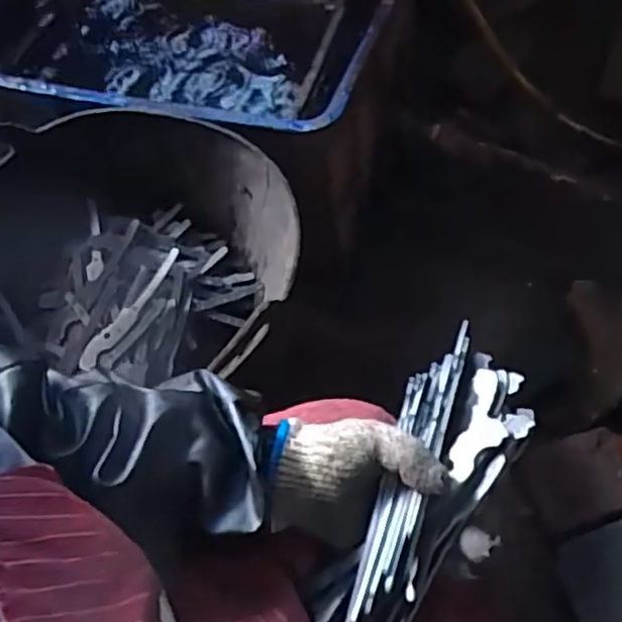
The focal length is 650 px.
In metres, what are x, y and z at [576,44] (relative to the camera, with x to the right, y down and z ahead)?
(0.577, -0.579, 1.338)

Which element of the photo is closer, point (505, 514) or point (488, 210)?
point (505, 514)

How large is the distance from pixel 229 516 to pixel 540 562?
23.02 inches

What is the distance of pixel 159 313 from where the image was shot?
31.33 inches

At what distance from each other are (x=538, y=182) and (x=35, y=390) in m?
0.812

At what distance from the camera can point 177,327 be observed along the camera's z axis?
0.798m

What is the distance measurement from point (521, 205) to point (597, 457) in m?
0.391

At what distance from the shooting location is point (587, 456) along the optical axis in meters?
0.898

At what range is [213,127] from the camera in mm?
749

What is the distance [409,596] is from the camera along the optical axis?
1.409 feet

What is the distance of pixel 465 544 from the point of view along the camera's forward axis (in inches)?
17.09

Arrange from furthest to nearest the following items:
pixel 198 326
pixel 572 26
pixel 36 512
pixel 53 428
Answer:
1. pixel 572 26
2. pixel 198 326
3. pixel 53 428
4. pixel 36 512

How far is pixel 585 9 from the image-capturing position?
1309mm

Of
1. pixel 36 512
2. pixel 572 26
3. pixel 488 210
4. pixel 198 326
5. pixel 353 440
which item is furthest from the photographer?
pixel 572 26

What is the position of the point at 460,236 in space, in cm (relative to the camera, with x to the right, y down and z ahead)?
(25.0, -12.4, 106.2)

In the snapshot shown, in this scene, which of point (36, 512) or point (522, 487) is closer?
point (36, 512)

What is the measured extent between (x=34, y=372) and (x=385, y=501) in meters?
0.233

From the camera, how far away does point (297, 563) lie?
1.507 feet

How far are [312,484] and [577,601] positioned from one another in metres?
0.566

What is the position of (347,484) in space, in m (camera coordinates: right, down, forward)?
(0.025, 0.111, 0.434)

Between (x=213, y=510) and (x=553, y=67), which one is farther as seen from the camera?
(x=553, y=67)

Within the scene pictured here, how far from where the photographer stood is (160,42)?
0.941 meters

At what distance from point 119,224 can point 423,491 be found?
56.3 centimetres
